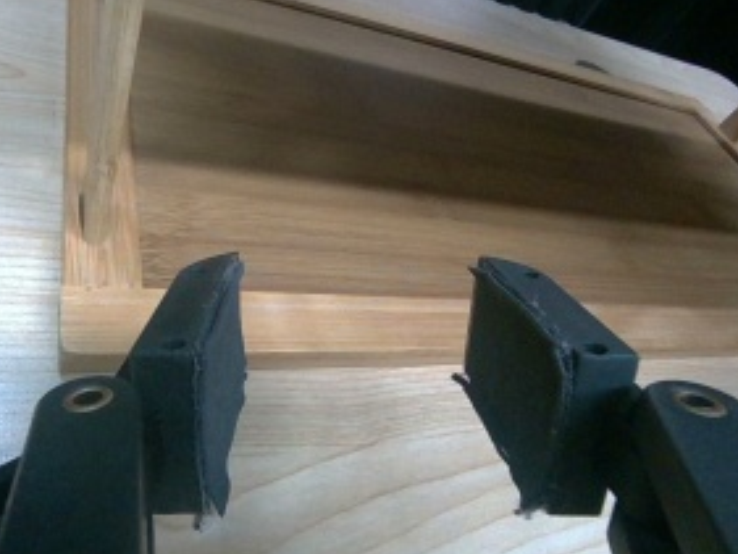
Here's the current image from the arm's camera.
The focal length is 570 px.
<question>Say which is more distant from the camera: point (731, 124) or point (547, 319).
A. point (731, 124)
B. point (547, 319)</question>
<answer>A</answer>
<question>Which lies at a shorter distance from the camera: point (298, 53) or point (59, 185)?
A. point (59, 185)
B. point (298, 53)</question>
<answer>A</answer>
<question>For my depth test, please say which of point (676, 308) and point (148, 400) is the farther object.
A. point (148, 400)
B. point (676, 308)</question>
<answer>B</answer>
